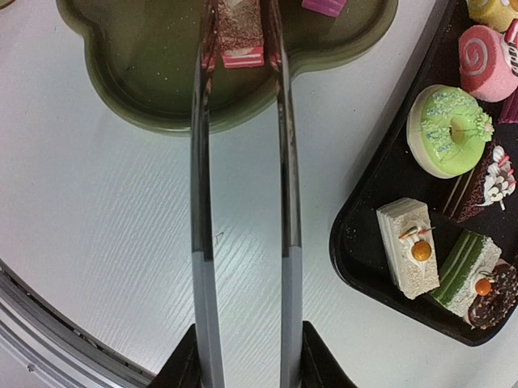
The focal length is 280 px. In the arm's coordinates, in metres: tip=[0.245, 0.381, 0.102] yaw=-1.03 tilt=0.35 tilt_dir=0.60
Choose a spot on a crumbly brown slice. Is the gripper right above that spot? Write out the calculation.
Crumbly brown slice: at (240, 33)
Going straight down, the gripper lands at: (254, 250)
Offset right in the picture ≈ -0.005 m
Offset up in the picture ≈ 0.137 m
Picture right, in the arm's axes = (cos(yaw), sin(yaw)) = (cos(-1.03), sin(-1.03)) = (0.515, -0.857)
Picture up, in the arm's axes = (-sin(yaw), cos(yaw)) = (0.857, 0.515)
Move = offset right × picture right + offset up × picture up = -0.005 × (0.515, -0.857) + 0.137 × (0.857, 0.515) = (0.115, 0.075) m
Goal = tip + move = (0.245, 0.381) + (0.115, 0.075) = (0.360, 0.456) m
Length of the move = √(0.115² + 0.075²) = 0.137 m
Lined up (within 0.02 m)? 0.137 ≥ 0.02, so no
